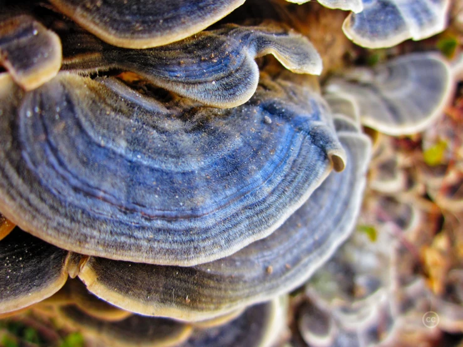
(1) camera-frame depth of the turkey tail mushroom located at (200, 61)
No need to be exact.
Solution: The camera is 63 mm from the turkey tail mushroom located at (200, 61).
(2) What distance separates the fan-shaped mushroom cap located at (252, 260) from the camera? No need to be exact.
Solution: Somewhere near 75 mm.
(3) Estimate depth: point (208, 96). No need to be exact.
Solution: Its depth is about 62 mm.
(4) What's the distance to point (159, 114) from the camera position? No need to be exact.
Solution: Close to 64 mm.
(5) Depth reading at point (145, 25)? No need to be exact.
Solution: 56 mm from the camera.
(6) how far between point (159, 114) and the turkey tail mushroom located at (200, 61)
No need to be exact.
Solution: Looks like 10 mm.
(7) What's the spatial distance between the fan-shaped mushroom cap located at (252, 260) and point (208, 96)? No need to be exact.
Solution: That's roughly 29 mm.
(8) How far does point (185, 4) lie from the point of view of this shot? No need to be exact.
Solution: Roughly 58 mm from the viewpoint.
